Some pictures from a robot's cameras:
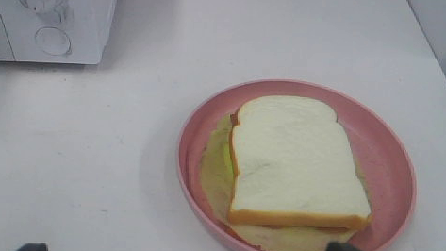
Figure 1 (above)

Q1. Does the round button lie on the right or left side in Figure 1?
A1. left

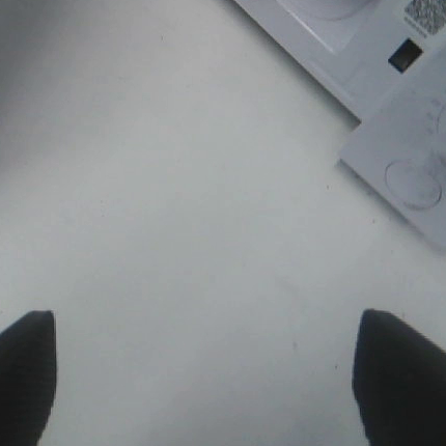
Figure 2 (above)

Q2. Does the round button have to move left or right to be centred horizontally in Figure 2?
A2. left

